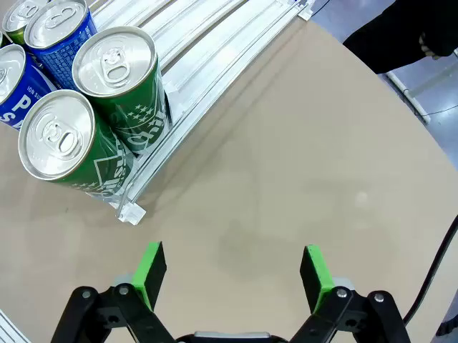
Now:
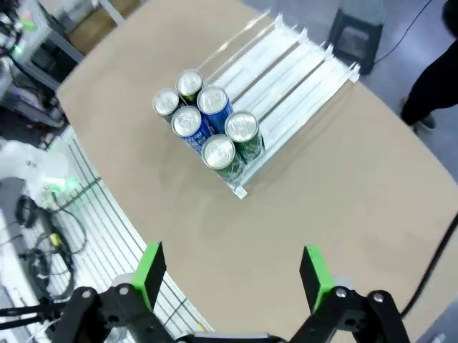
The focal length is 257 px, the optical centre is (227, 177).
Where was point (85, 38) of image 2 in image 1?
out of view
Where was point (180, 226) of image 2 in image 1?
[46, 284]
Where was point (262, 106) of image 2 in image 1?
[162, 53]
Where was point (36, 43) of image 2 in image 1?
out of view
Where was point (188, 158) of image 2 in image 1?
hidden
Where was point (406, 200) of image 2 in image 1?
[400, 186]
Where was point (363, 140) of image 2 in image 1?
[332, 101]
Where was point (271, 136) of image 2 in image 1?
[183, 99]
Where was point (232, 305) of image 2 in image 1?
out of view
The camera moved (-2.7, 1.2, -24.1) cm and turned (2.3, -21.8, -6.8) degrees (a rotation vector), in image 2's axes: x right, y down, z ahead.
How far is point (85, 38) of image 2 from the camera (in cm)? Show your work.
Same point in image 1: out of view, so can't triangulate
Depth by eye ≈ 147.7 cm
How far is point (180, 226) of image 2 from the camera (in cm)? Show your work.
Same point in image 1: (46, 284)
Lens distortion: too large to triangulate
Depth by eye ≈ 52.7 cm
